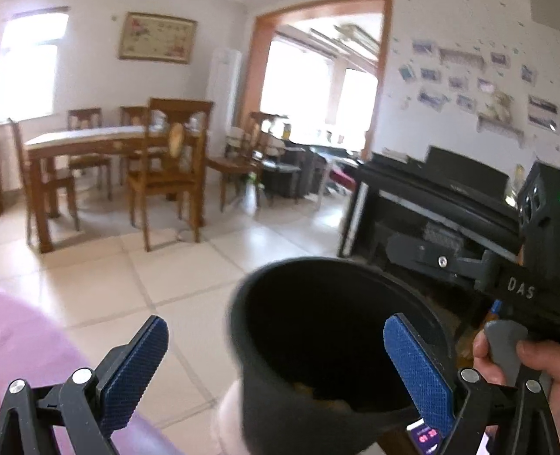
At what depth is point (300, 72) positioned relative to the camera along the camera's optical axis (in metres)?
3.857

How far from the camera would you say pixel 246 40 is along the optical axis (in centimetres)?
303.2

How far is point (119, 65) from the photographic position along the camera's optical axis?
7.448 ft

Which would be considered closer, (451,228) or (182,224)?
(451,228)

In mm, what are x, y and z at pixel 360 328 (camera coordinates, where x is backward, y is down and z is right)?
(-384, 155, 126)

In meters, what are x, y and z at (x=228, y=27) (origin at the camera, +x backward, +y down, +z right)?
(-2.902, -2.766, -0.675)

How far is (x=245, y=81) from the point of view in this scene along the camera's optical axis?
3.151 m

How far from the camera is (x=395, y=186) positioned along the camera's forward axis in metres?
1.467

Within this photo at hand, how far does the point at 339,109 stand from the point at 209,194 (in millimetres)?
2923

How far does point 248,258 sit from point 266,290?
144.2cm

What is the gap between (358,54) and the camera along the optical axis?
3.400 m

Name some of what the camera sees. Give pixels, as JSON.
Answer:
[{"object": "black trash bin", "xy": [306, 364]}]

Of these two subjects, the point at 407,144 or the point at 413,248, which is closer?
the point at 413,248

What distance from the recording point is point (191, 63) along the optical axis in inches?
111.98

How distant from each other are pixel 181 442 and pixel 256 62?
3.786 m

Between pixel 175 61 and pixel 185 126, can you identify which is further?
pixel 175 61

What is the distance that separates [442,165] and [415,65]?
93.6 cm

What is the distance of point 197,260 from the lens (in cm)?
162.0
